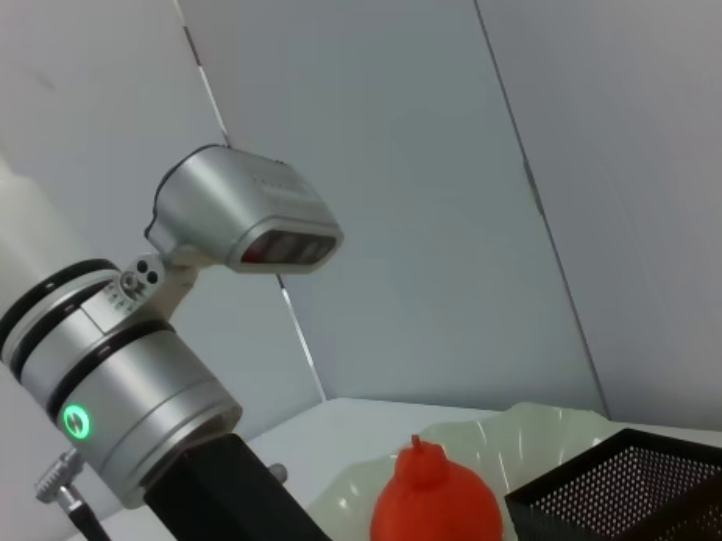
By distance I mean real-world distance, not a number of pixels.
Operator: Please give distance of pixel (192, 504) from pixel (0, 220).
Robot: roughly 0.147 m
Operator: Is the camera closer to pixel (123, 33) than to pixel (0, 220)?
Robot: no
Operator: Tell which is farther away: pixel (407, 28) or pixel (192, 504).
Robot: pixel (407, 28)
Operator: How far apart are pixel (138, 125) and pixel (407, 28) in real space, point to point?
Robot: roughly 0.343 m
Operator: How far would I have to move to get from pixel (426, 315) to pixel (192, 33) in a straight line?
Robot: roughly 0.404 m
